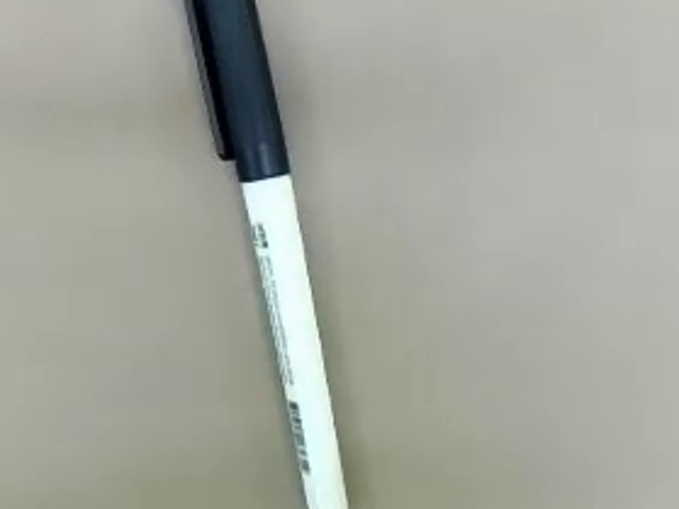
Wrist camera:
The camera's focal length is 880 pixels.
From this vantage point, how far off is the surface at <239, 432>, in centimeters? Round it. 22 cm.
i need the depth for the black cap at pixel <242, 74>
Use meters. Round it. 0.19 m.
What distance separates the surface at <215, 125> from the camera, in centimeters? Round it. 20 cm.
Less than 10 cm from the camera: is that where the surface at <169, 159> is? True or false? False.
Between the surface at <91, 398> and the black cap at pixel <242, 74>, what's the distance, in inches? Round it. 3 in.
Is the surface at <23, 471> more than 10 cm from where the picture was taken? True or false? True.
